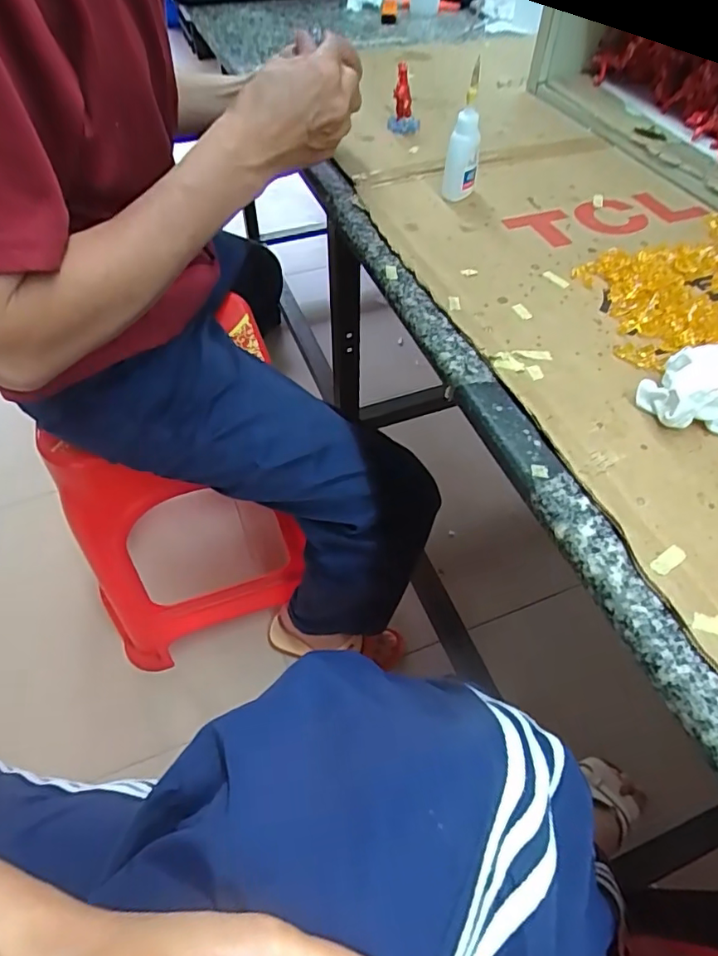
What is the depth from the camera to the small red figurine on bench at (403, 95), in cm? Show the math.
Edge pixels: (406, 63), (393, 133)
True span across the view ~ 6.8 cm
Apparent span = sqrt((406 - 393)**2 + (133 - 63)**2) = 71 px
Focal length ~ 540 px
Depth = focal length * true span / apparent span = 540 * 6.8 / 71 = 51.7 cm
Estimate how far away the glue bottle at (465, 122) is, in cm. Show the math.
Edge pixels: (479, 57), (455, 202)
True span across the view ~ 11.5 cm
Apparent span = sqrt((479 - 455)**2 + (202 - 57)**2) = 147 px
Depth = focal length * true span / apparent span = 540 * 11.5 / 147 = 42.2 cm
